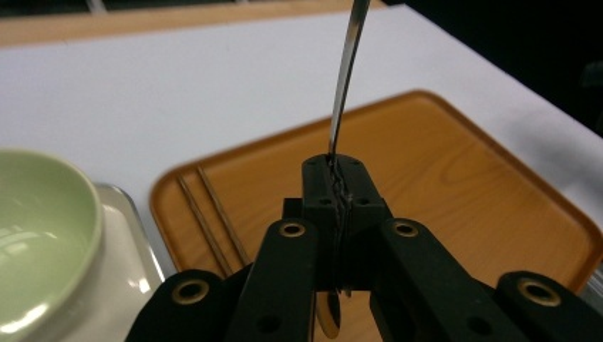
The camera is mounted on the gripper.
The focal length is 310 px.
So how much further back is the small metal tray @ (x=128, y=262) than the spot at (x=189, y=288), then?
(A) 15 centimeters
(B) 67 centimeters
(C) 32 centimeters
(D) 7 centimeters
A
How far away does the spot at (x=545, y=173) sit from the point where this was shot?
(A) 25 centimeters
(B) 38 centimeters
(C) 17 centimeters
B
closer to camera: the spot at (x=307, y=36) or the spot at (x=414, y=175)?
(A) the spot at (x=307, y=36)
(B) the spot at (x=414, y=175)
B
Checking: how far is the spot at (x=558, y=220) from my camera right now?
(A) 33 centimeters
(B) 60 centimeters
A
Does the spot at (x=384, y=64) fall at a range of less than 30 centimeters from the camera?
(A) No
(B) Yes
A
